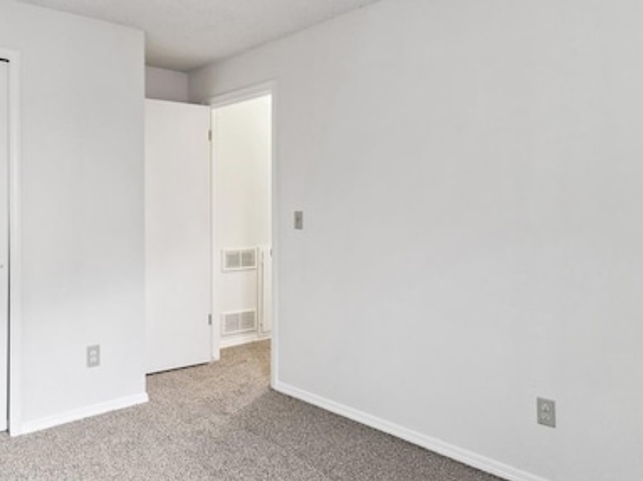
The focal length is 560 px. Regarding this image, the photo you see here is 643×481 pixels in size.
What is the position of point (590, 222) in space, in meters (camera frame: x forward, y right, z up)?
(2.40, 1.06, 0.08)

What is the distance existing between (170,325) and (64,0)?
7.66 ft

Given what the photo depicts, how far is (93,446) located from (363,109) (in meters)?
2.31

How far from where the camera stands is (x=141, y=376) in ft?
11.3

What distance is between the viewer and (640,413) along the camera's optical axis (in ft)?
7.63

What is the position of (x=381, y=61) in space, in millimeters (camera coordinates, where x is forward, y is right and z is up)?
(3082, 321, 987)

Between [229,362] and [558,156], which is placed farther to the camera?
[229,362]

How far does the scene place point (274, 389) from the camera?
3787mm

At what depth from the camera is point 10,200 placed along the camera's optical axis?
283 centimetres

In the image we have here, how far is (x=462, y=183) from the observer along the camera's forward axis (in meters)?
2.79

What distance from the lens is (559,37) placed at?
2.45 meters

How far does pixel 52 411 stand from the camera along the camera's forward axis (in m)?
3.04

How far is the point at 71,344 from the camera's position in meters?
3.11

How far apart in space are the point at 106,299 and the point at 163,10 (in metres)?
1.73

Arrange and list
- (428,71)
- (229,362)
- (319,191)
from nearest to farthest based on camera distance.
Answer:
(428,71) → (319,191) → (229,362)

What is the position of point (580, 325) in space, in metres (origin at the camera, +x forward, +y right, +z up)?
(2.45, 1.03, -0.34)

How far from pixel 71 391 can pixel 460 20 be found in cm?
289

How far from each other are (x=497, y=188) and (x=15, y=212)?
8.03 feet

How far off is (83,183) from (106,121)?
0.41 meters

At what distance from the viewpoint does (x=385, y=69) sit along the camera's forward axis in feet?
10.1

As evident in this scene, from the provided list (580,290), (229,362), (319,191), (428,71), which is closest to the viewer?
(580,290)

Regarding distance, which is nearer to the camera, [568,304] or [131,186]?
[568,304]

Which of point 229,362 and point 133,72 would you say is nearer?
point 133,72
